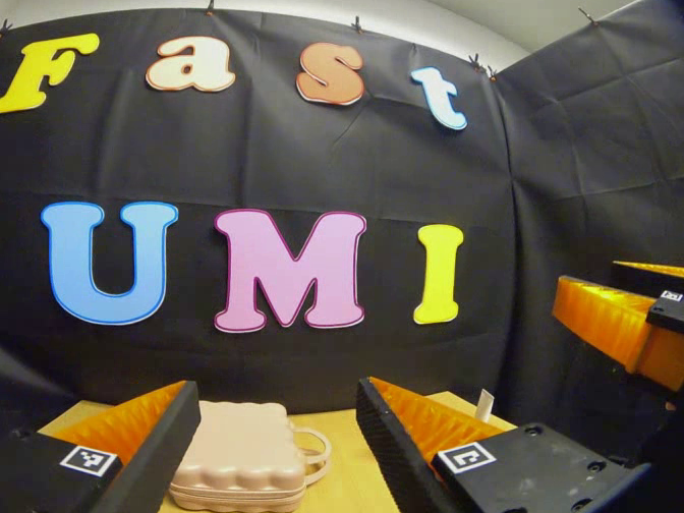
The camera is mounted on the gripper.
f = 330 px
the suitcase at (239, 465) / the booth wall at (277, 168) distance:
71.6 centimeters
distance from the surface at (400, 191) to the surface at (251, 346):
61.3 centimeters
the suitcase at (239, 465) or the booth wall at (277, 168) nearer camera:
the suitcase
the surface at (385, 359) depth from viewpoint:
86.3 centimeters
